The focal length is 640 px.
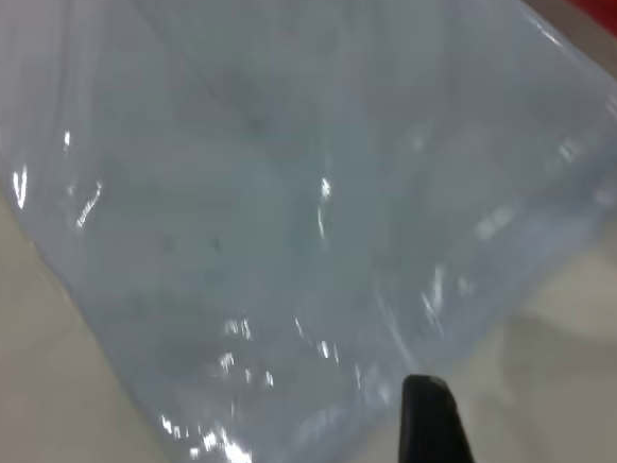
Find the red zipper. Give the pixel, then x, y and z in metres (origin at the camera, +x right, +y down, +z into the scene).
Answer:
(609, 5), at (0.097, -0.073, 0.214)

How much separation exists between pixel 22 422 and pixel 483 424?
217mm

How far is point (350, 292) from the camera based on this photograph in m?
0.248

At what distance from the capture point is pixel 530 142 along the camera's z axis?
0.741 feet

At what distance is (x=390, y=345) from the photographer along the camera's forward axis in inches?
9.47

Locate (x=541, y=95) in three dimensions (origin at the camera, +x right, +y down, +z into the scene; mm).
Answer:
(79, -47, 225)

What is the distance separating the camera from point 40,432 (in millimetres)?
305

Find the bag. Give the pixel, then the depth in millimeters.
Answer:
[277,195], 261 millimeters

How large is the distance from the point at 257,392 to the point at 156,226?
0.278ft

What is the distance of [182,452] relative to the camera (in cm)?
27.3

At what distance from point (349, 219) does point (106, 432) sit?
0.489ft

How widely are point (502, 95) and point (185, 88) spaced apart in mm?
132

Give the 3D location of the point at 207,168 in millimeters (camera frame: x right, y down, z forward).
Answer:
(-43, -27, 274)

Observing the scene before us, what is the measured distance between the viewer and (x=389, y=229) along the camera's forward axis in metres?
0.243

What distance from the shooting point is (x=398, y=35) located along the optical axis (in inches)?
9.66

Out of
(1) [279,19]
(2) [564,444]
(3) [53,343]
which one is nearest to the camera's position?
(2) [564,444]

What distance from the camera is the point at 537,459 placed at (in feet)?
0.718

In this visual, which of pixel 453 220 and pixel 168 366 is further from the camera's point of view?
pixel 168 366

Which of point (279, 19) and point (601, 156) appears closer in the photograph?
point (601, 156)
